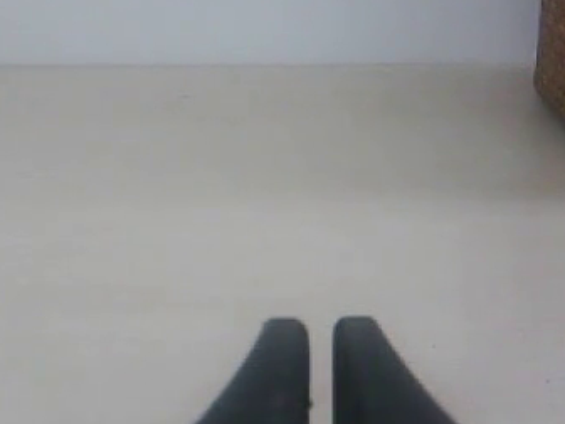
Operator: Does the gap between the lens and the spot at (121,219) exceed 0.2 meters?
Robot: yep
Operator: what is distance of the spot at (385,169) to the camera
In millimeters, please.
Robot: approximately 544 millimeters
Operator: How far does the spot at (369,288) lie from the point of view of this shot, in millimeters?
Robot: approximately 438 millimeters
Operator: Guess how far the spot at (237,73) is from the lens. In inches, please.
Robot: approximately 26.8 inches
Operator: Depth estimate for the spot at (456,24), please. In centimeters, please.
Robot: approximately 67.1 centimeters
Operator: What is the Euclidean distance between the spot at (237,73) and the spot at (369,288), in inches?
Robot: approximately 11.8 inches
